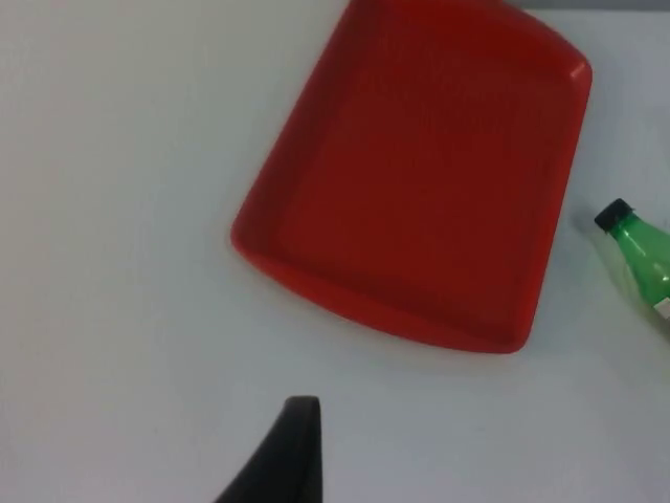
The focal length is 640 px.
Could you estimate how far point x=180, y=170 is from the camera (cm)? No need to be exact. Roughly 55 centimetres from the viewpoint.
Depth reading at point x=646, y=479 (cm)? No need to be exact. Somewhere near 48 centimetres.
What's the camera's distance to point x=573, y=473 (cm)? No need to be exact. Depth: 48 centimetres.
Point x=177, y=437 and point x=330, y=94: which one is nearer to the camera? The nearer one is point x=177, y=437.
